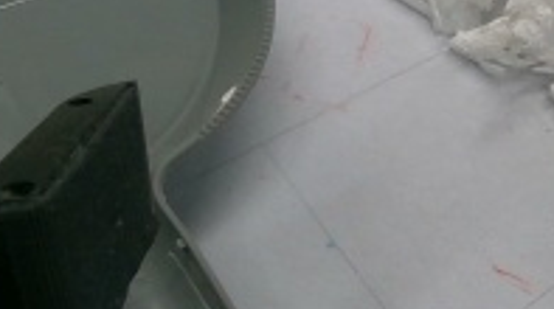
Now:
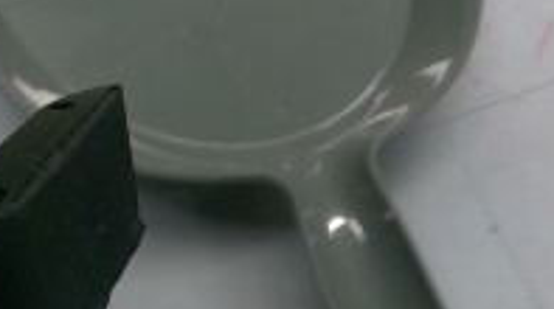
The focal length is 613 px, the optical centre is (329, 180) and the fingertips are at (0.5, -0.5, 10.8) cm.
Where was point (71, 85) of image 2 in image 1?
out of view
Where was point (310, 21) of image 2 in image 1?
[110, 62]
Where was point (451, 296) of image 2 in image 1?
out of view
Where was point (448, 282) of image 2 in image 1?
out of view
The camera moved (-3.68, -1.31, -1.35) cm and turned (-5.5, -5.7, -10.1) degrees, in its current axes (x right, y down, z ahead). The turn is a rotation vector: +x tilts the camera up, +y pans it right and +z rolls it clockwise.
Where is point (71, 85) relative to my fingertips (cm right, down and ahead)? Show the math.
Match in image 1: out of view, so can't triangulate
Depth by eye ≈ 20.3 cm
Right of the camera = (x − centre x) × depth / focal length = (71 − 329) × 20.3 / 613 = -8.5 cm
Down from the camera = (y − centre y) × depth / focal length = (85 − 180) × 20.3 / 613 = -3.1 cm
Offset = (right, down, depth) − fingertips = (-8.5, -3.1, 20.3) − (0.5, -0.5, 10.8) = (-9.0, -2.6, 9.5) cm
If I closed now, would that point be between the fingertips? no
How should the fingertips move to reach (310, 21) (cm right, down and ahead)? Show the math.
Match in image 1: (110, 62)
Lens distortion: small
Corrected for the turn = (110, 62) rotated by (5.5, 5.7, 10.1) degrees = (201, -27)
Disparity in x = 201 − 310 = -109 px
Pixels from centre = 201 − 329 = -128 px
Depth = (focal length × move right − pixels from centre × move ahead) / disparity = (613 × (-3.68) − (-128) × (-1.35)) / (-109) = (-2255.84 − 172.8) / (-109) = -2428.64 / (-109) = 22.3 cm
Right of the camera = (x − centre x) × depth / focal length = (310 − 329) × 22.3 / 613 = -0.7 cm
Down from the camera = (y − centre y) × depth / focal length = (21 − 180) × 22.3 / 613 = -5.8 cm
Offset = (right, down, depth) − fingertips = (-0.7, -5.8, 22.3) − (0.5, -0.5, 10.8) = (-1.2, -5.3, 11.5) cm
If I closed now, would that point be between the fingertips? no
